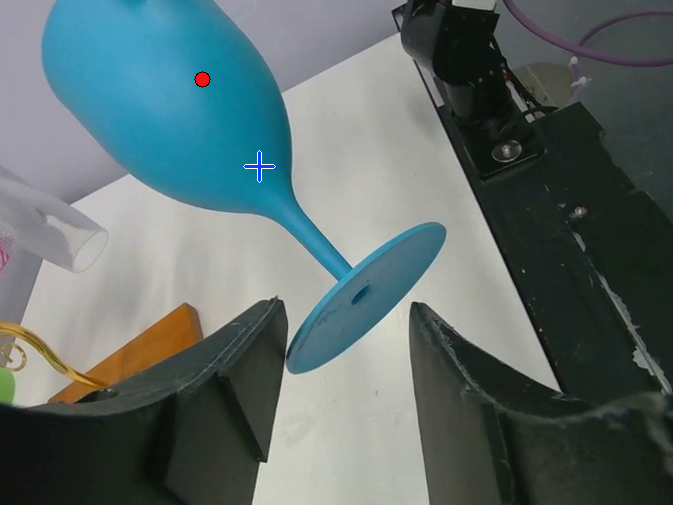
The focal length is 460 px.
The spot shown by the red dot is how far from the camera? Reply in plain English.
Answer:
The spot shown by the red dot sits 0.168 m from the camera.
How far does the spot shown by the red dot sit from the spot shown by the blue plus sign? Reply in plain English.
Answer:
The segment joining the spot shown by the blue plus sign and the spot shown by the red dot has a length of 0.037 m.
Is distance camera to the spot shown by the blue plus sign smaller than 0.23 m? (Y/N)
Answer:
Y
